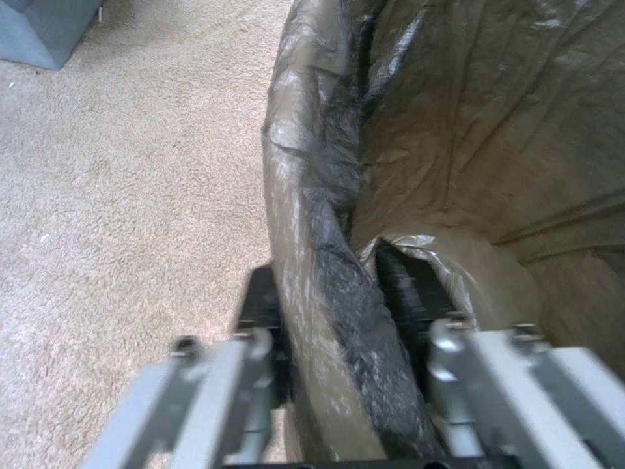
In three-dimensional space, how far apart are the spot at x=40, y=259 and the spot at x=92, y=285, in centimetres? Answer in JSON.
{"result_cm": 6.4}
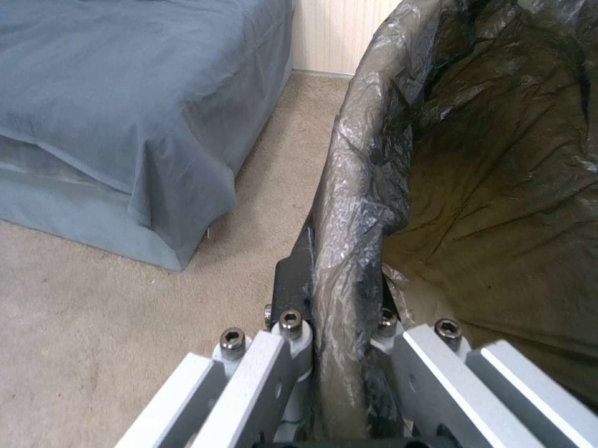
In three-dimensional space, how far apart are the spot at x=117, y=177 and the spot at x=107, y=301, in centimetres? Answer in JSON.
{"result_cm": 25.2}
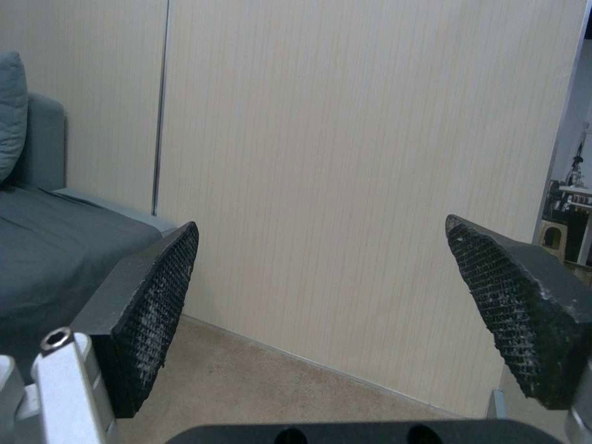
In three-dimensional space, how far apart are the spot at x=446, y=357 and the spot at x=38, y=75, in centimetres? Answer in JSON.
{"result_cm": 177.7}
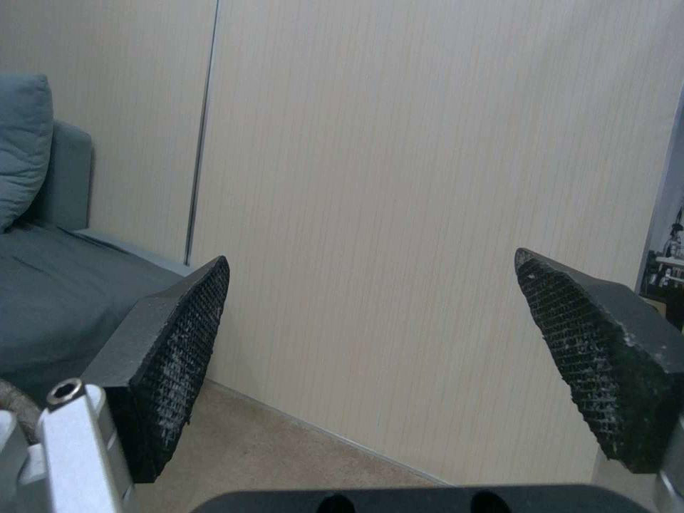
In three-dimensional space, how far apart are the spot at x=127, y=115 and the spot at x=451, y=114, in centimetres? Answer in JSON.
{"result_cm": 108.8}
